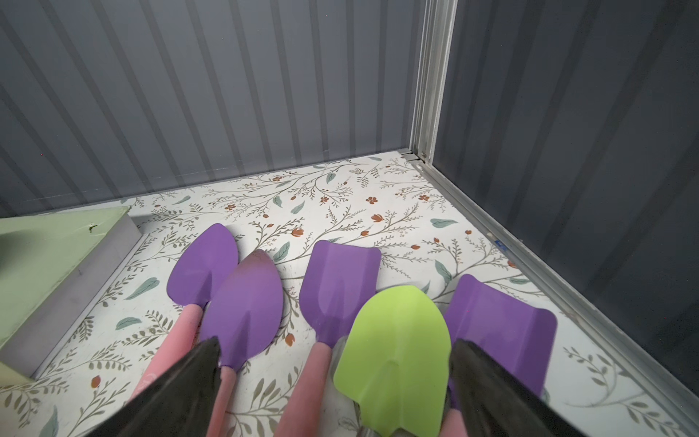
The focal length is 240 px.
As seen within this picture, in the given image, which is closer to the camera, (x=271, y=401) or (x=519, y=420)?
(x=519, y=420)

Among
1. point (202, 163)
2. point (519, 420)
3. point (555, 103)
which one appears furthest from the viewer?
point (202, 163)

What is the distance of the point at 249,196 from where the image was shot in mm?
395

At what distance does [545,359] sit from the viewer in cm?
16.8

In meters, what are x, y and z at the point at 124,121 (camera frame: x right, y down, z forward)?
(-0.357, -0.145, 0.407)

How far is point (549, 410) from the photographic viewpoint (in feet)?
0.209

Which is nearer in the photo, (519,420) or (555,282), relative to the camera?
(519,420)

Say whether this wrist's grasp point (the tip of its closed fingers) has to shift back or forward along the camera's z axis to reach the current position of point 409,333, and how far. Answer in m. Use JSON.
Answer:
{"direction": "forward", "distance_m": 0.102}

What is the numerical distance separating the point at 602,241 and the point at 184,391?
14.22 inches

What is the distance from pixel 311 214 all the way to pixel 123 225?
23.0cm

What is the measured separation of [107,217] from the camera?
0.967 feet

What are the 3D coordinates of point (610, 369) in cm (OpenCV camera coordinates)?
(19.8, 10.5, 17.8)

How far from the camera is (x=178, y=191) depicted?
42.0 centimetres

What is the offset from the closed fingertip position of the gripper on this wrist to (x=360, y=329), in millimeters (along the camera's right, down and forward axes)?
(17, 37, 106)

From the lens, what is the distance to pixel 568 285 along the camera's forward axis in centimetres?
28.0

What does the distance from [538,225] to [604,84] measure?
15.2 centimetres

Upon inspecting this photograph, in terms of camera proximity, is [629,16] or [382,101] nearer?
[629,16]

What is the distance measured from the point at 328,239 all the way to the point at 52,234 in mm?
312

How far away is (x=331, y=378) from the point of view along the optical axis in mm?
187

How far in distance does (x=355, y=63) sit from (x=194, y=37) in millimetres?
254

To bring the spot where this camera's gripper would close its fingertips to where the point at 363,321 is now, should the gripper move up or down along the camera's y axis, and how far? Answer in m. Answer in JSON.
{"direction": "down", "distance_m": 0.033}

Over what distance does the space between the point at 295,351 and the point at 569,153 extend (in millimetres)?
338

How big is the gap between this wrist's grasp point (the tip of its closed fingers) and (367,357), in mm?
108

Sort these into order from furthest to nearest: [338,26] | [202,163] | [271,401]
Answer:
[202,163]
[338,26]
[271,401]

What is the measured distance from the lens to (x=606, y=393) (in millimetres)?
167

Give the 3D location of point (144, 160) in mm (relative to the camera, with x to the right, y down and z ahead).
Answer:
(-354, -91, 446)

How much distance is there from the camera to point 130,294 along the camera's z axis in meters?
0.258
